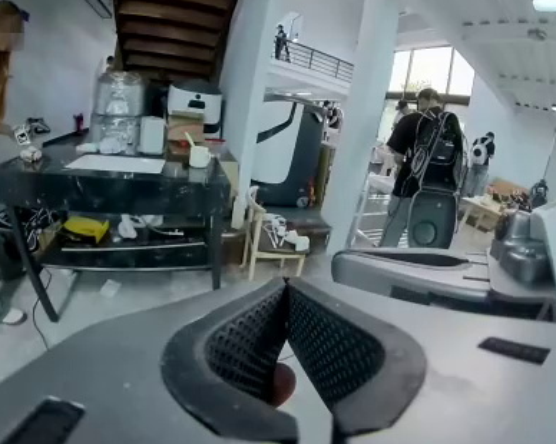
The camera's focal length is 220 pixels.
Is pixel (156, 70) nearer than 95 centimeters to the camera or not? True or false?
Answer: False
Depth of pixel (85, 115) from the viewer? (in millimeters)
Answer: I'd say 3122 millimeters.
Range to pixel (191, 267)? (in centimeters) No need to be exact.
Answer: About 118 centimeters from the camera.
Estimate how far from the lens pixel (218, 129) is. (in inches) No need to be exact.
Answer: 82 inches.
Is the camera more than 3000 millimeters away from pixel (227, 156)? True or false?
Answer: False
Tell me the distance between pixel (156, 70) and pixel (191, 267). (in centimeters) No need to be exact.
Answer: Around 292 centimeters, point to point.
